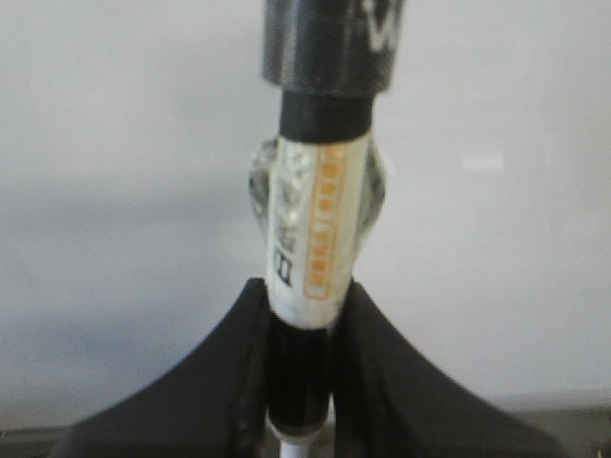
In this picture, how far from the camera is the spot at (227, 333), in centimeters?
Close to 9.0 cm.

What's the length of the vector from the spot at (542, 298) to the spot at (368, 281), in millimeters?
Just about 83 mm.

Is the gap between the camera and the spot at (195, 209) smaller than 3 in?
no

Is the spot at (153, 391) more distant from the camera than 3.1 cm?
yes

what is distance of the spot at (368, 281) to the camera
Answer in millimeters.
It's roughly 211 mm from the lens.

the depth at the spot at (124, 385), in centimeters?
About 26.7 cm.

